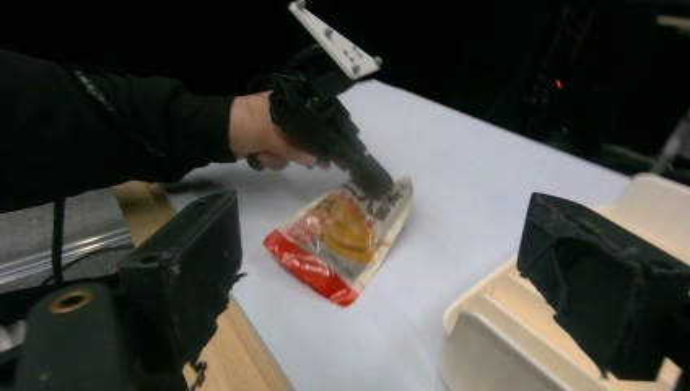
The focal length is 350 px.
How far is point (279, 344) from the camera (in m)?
0.255
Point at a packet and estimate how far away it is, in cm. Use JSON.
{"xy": [331, 243], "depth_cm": 32.1}
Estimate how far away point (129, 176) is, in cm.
35.3
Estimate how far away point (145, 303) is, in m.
0.062
